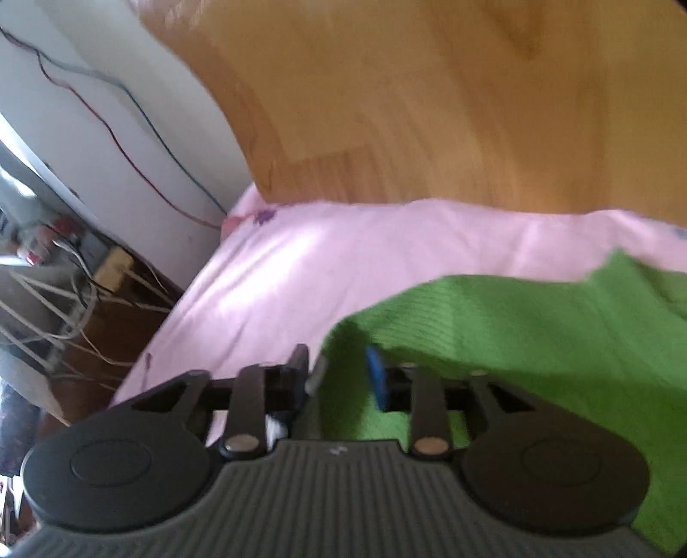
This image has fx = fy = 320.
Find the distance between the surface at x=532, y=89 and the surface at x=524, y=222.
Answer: about 7.7 centimetres
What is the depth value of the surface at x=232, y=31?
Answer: about 16.2 centimetres
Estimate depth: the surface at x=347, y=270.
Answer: about 20.0 centimetres
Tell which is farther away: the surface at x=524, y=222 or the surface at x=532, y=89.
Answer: the surface at x=524, y=222
